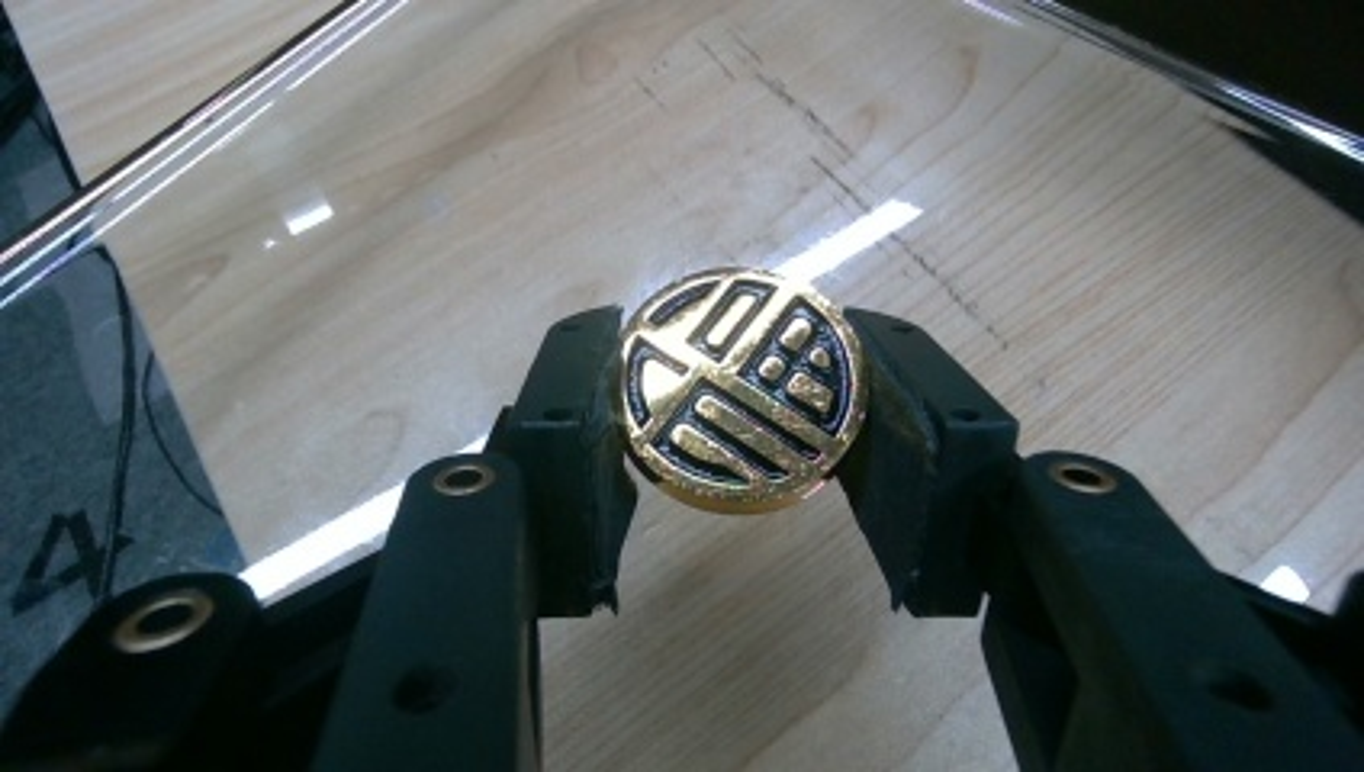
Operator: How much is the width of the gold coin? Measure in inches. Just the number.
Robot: 1.3
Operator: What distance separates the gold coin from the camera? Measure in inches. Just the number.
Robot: 3.8
